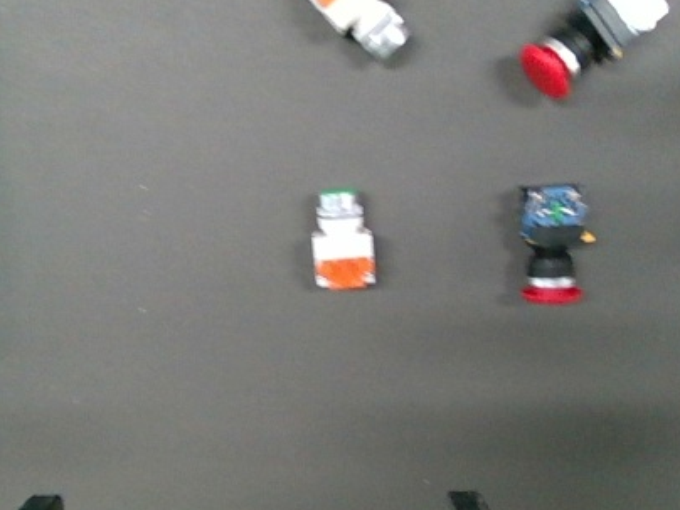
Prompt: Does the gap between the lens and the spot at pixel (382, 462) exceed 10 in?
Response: Yes

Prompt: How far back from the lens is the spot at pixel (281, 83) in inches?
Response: 16.8 in

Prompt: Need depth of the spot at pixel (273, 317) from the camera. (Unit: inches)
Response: 18.0 in

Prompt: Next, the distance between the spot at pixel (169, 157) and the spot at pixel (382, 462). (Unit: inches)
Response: 10.5 in

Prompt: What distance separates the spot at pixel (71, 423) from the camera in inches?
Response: 18.5 in

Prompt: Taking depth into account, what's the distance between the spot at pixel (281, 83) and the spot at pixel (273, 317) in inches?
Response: 6.2 in

